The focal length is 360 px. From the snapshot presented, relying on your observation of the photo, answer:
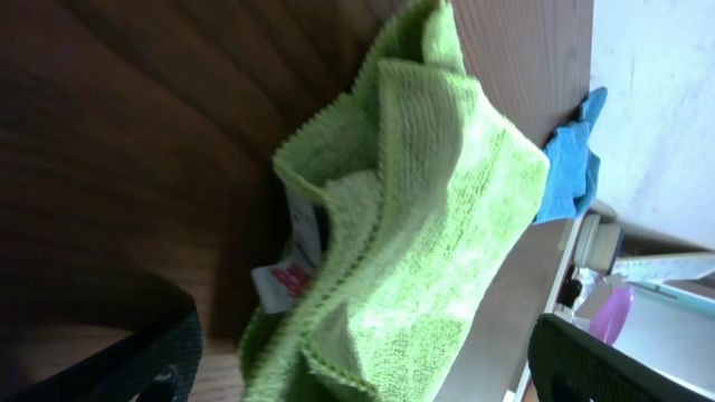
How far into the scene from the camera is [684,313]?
2277 mm

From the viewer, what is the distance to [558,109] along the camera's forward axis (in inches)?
15.94

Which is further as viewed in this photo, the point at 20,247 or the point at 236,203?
the point at 236,203

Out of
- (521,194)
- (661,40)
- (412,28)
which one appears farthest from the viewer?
(661,40)

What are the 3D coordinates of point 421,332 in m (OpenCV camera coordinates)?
(0.026, 0.056, 0.154)

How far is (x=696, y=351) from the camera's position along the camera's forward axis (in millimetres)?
2222

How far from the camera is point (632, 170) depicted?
0.807 m

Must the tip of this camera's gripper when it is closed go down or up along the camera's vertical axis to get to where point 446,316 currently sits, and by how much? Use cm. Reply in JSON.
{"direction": "down", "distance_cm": 1.9}

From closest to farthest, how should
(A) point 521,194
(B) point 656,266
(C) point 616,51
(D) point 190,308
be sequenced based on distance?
(D) point 190,308, (A) point 521,194, (C) point 616,51, (B) point 656,266

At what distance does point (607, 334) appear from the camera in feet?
4.668

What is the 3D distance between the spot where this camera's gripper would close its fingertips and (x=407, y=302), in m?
0.043

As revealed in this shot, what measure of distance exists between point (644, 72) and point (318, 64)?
0.605 meters

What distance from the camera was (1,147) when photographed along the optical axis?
0.196 ft

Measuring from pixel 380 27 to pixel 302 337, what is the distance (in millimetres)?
104

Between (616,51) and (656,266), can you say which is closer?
(616,51)

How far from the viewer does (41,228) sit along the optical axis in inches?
2.64

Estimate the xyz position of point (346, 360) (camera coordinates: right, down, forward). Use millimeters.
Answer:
(-4, 44, 101)

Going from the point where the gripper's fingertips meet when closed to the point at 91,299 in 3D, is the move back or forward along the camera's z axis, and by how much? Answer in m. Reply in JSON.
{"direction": "back", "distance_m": 0.018}

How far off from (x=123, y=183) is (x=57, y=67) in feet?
0.078

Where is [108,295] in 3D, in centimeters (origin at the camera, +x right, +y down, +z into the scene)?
(-5.6, 2.1, 8.0)

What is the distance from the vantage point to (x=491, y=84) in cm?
22.4

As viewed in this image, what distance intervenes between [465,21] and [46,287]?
186 mm

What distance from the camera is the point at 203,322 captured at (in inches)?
4.05

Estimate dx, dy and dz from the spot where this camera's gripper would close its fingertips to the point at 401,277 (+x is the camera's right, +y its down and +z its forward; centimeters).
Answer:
(1.5, -0.8, 2.6)

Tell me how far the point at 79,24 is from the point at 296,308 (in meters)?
0.072

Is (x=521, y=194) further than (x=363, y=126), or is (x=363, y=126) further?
(x=521, y=194)

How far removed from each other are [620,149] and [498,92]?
66.9 centimetres
